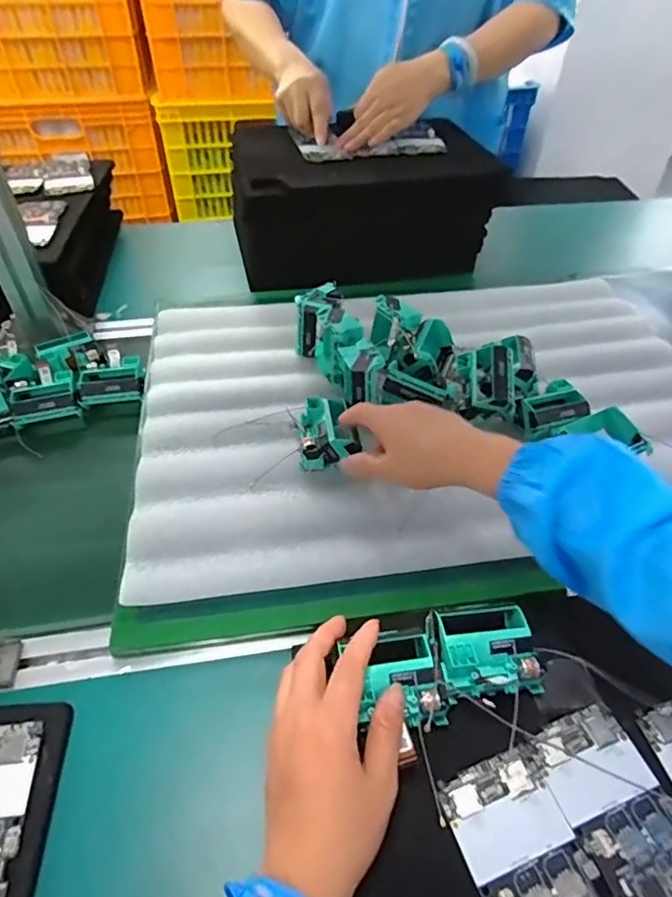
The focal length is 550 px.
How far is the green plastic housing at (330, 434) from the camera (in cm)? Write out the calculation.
Edge pixels: (318, 397), (318, 471)
Real size ≈ 7.1 cm
Size in pixels = 471 - 397 = 74 px
Distance = focal length × real size / size in pixels = 550 × 7.1 / 74 = 52.8 cm
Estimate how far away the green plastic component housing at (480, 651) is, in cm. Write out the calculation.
Edge pixels: (440, 667), (542, 667)
Real size ≈ 7.2 cm
Size in pixels = 542 - 440 = 102 px
Distance = focal length × real size / size in pixels = 550 × 7.2 / 102 = 38.8 cm
